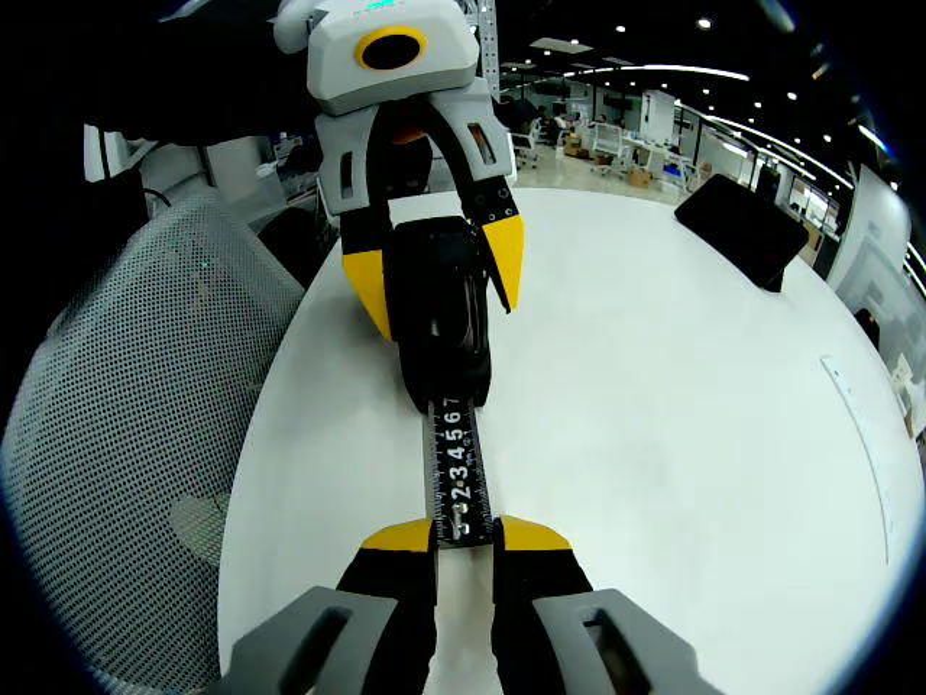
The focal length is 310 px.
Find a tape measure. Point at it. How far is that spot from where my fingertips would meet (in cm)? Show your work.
Where the fingertips would meet: at (475, 507), depth ≈ 12.5 cm
Tape measure: at (460, 510), depth ≈ 11.8 cm
Forward = object depth - fingertip depth = 11.8 - 12.5 = -0.7 cm
Right of the fingertips ≈ -0.6 cm
Down from the fingertips ≈ -0.2 cm
Total distance = sqrt(forward^2 + right^2 + down^2) = sqrt((-0.7)^2 + (-0.6)^2 + (-0.2)^2) = 0.9 cm
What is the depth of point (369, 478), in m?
0.14
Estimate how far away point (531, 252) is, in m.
0.29
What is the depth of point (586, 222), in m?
0.35
